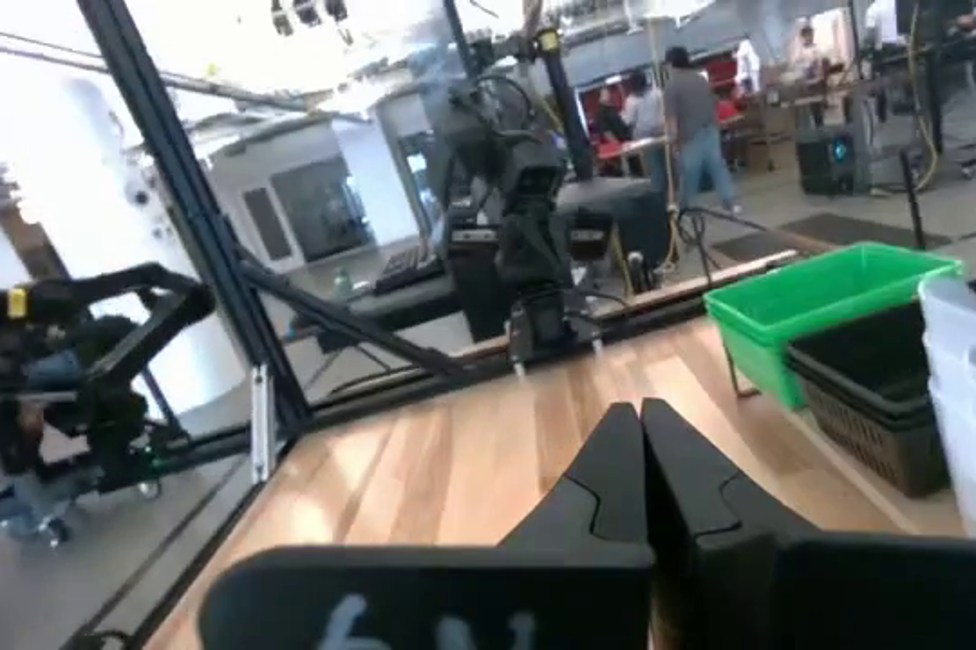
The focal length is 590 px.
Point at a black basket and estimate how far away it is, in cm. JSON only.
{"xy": [859, 363], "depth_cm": 39.6}
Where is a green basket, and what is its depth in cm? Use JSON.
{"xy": [754, 325], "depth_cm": 42.0}
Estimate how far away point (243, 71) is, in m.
3.348
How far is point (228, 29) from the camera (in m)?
3.266
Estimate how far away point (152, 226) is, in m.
3.273
